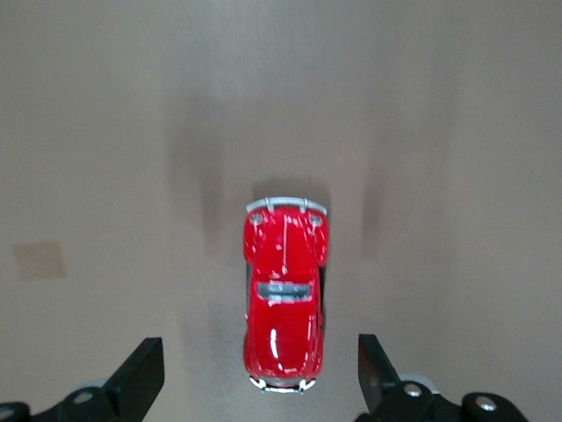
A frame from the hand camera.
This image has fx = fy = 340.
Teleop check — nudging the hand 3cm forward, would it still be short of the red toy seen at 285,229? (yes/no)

No.

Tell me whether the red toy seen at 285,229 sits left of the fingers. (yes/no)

No.

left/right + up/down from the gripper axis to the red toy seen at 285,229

Right: 1.1cm and up: 5.4cm.

